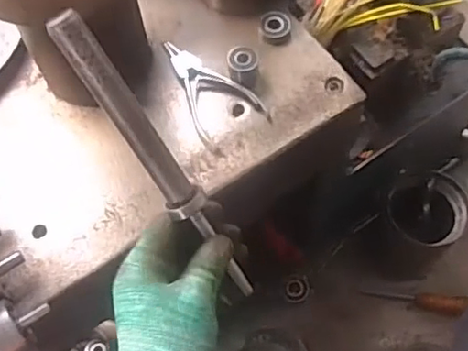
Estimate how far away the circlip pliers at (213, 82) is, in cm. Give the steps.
Edges: (163, 42), (213, 146)
Actual size parallel to the image plane ≈ 11.7 cm
Size in pixels = √((213 - 163)² + (146 - 42)²) = 115 px
Focal length ≈ 590 px
Distance from the camera = focal length × actual size / size in pixels = 590 × 11.7 / 115 = 60.0 cm
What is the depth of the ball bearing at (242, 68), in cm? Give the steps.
Edges: (244, 46), (244, 88)
Actual size parallel to the image plane ≈ 4.2 cm
Size in pixels = 88 - 46 = 42 px
Distance from the camera = focal length × actual size / size in pixels = 590 × 4.2 / 42 = 59.0 cm
